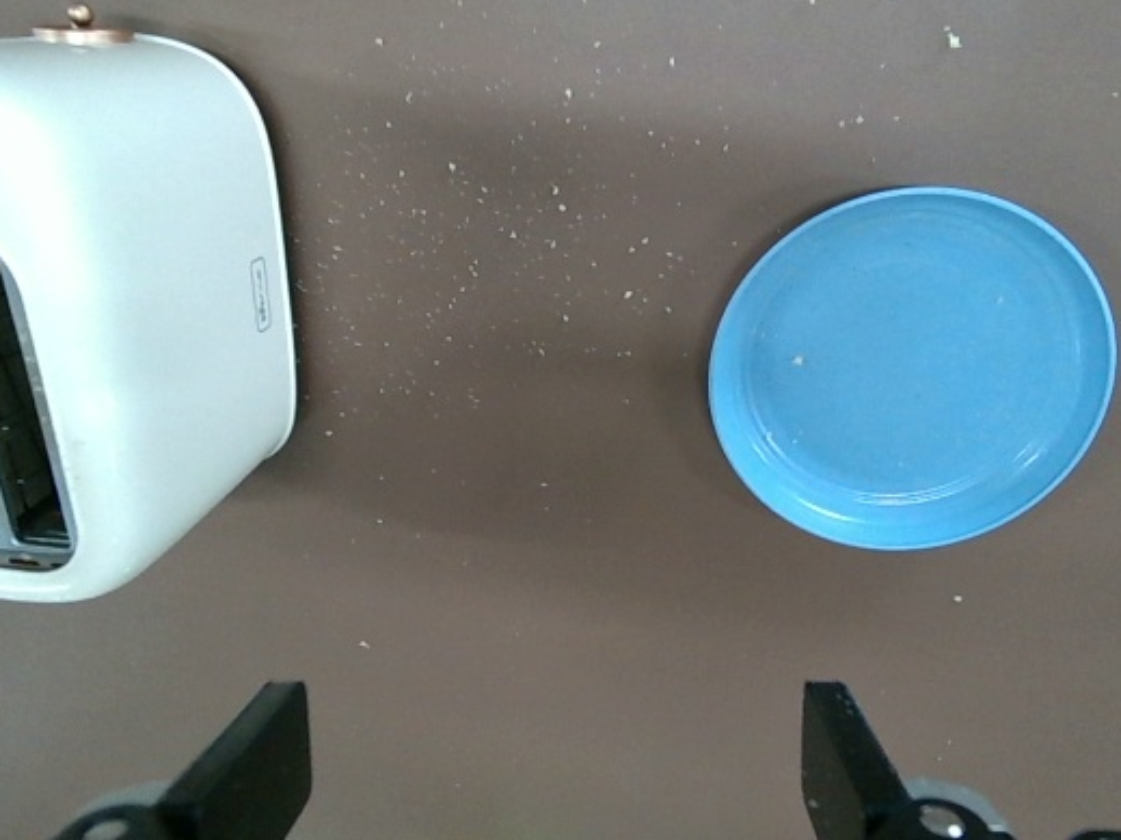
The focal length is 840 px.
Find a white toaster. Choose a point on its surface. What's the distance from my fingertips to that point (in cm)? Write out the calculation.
Where the fingertips would meet: pixel (559, 699), depth ≈ 16.4 cm
White toaster: pixel (132, 288), depth ≈ 31.8 cm
Forward = object depth - fingertip depth = 31.8 - 16.4 = 15.4 cm
Right of the fingertips ≈ -17.3 cm
Down from the fingertips ≈ -9.8 cm
Straight-line distance = √(forward² + right² + down²) = √(15.4² + (-17.3)² + (-9.8)²) = 25.1 cm
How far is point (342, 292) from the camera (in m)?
0.458
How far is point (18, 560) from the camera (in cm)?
35.0
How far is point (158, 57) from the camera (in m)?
0.368
